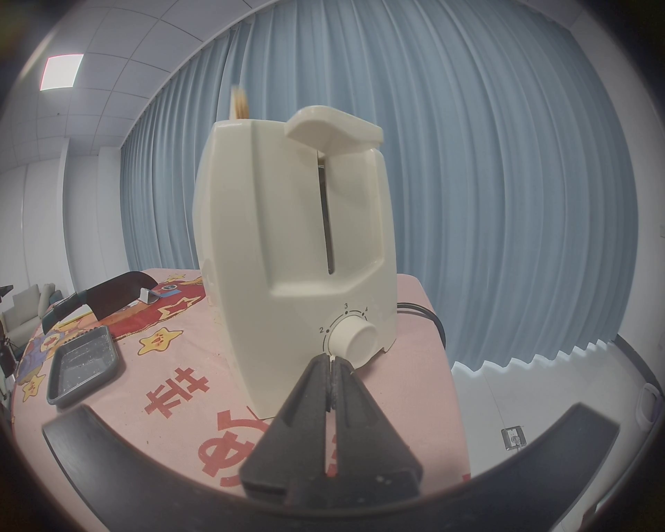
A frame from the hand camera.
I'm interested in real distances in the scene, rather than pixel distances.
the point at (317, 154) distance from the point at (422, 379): 0.155 m
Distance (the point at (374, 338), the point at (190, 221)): 1.627 m
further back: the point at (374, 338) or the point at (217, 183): The point at (374, 338)
